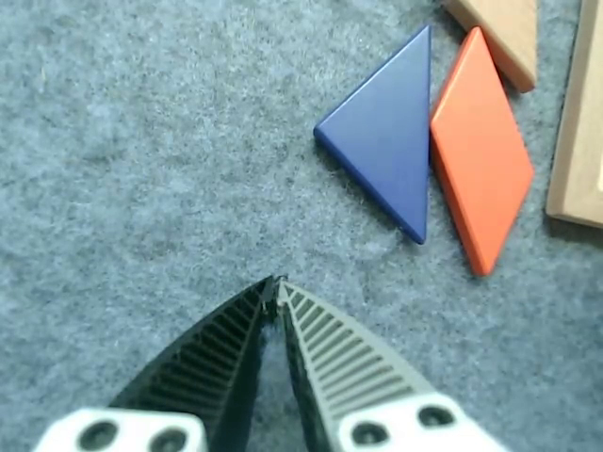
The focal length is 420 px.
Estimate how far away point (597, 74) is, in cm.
12.9
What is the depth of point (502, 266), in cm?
13.5
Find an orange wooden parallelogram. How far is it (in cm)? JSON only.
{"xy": [480, 155], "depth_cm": 12.7}
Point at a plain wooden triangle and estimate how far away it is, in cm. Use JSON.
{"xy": [504, 32], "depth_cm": 12.7}
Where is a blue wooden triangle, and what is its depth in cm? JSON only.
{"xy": [385, 141], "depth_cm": 12.5}
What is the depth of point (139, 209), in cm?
13.0
